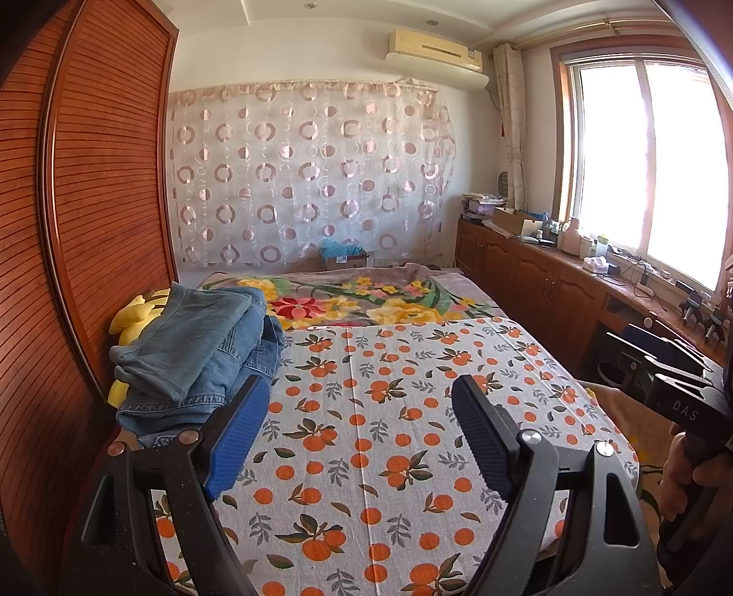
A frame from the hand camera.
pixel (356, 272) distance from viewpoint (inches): 61.2
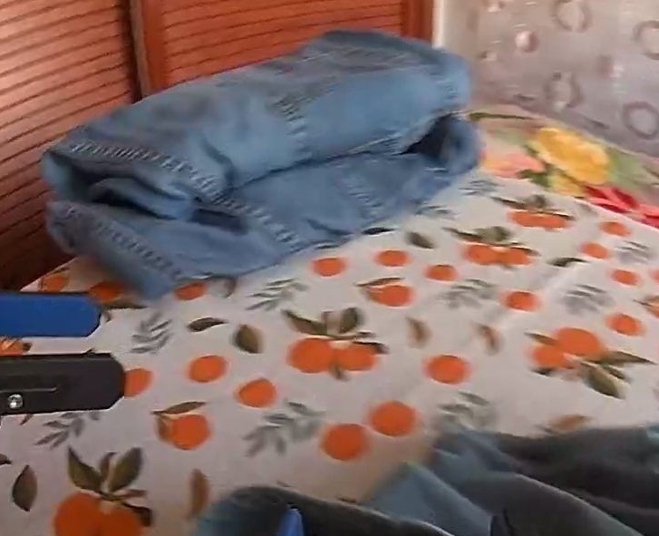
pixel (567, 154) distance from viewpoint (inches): 47.5
